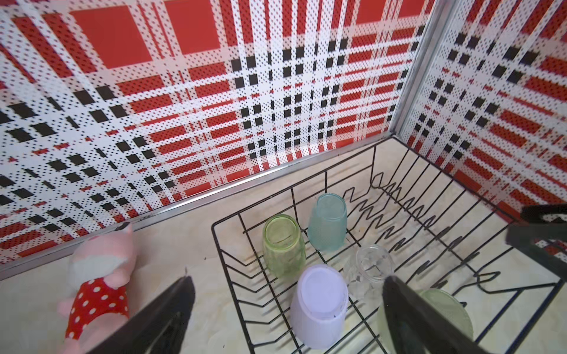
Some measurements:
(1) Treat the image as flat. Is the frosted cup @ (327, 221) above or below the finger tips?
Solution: above
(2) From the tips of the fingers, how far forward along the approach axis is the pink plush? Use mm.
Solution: 189 millimetres
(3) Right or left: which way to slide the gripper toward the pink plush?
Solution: left
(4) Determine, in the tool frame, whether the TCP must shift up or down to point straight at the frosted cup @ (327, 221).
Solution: down
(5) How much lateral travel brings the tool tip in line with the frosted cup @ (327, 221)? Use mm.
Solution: 71 millimetres to the right
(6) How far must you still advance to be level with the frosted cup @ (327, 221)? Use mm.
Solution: 204 millimetres
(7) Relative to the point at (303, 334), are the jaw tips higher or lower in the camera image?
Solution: higher
